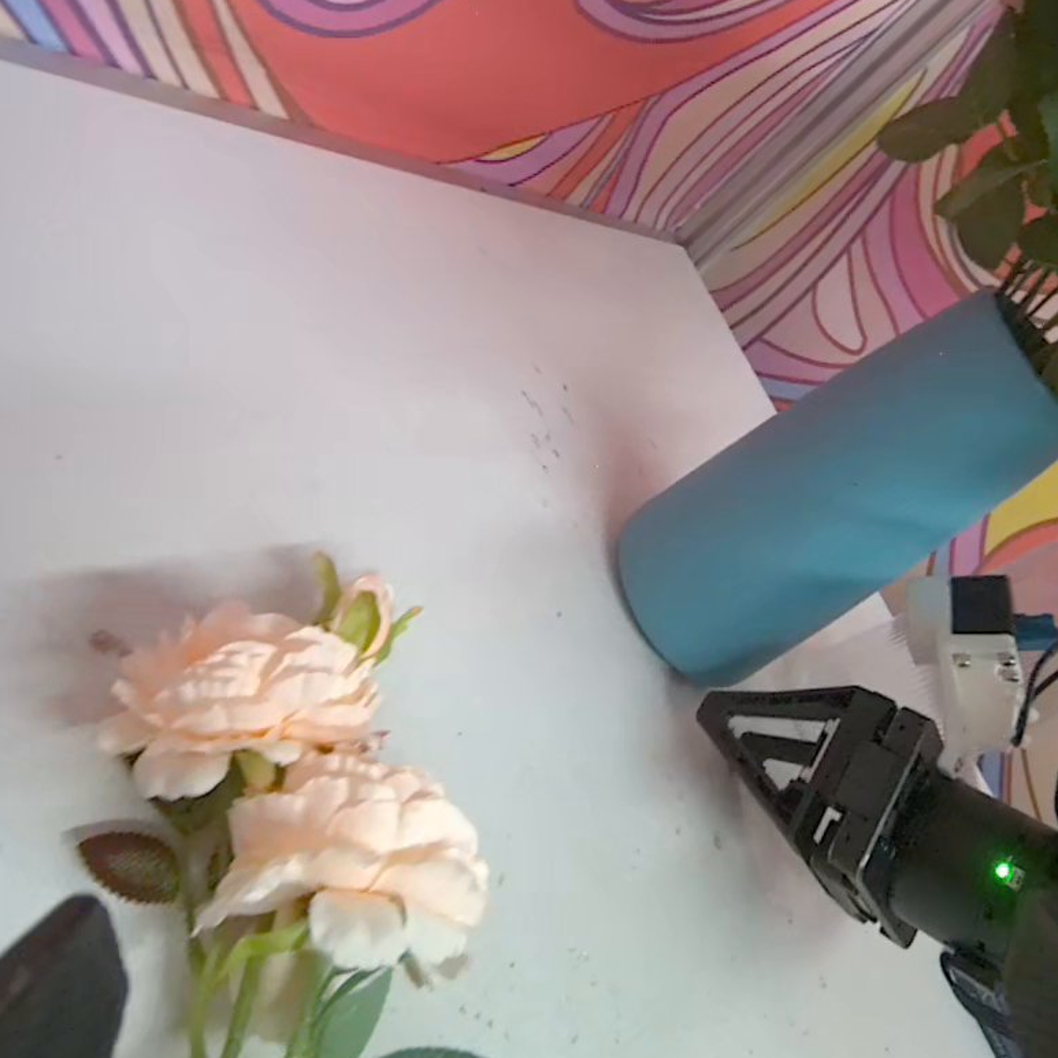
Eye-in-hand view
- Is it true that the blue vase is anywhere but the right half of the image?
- no
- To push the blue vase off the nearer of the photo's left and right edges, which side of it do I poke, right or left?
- left
